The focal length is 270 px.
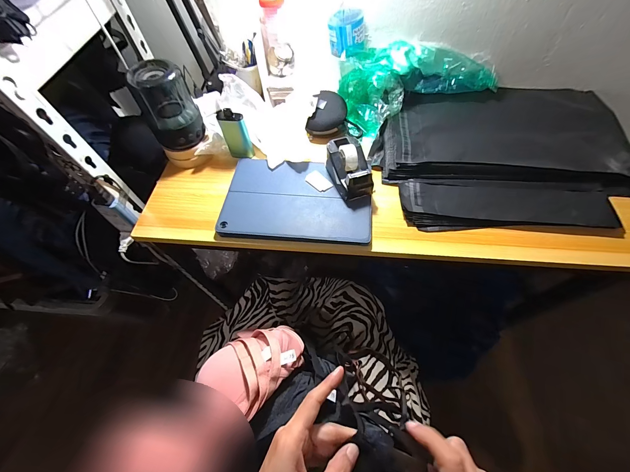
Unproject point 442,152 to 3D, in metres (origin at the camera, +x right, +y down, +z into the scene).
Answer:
(0.227, -0.147, 0.473)

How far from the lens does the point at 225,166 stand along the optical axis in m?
0.517

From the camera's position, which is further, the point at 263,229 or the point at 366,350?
the point at 366,350

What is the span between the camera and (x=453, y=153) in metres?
0.471

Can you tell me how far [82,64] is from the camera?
50.5 centimetres

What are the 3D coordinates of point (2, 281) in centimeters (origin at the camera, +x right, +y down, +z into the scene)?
(-73.8, 10.8, 63.0)

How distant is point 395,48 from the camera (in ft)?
1.598

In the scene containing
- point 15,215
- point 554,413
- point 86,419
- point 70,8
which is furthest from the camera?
point 86,419

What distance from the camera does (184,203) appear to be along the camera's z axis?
45.7cm

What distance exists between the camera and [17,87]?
30.3 centimetres

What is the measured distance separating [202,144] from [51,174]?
0.701 ft

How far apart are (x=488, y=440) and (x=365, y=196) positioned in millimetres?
942

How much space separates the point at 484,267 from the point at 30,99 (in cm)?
85.9

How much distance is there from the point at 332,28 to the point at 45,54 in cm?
40.4

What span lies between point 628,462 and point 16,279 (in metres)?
1.694

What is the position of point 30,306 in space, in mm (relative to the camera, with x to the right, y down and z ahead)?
(-789, 194, 739)

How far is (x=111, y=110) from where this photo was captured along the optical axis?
0.637 m

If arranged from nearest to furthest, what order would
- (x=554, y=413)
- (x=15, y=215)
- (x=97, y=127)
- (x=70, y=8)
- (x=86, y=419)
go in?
(x=70, y=8)
(x=15, y=215)
(x=97, y=127)
(x=554, y=413)
(x=86, y=419)

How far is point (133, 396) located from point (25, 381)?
0.325 m

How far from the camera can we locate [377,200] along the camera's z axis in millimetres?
441

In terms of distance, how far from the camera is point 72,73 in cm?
49.2

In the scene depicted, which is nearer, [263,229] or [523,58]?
[263,229]

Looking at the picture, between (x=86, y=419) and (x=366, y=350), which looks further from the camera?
(x=86, y=419)
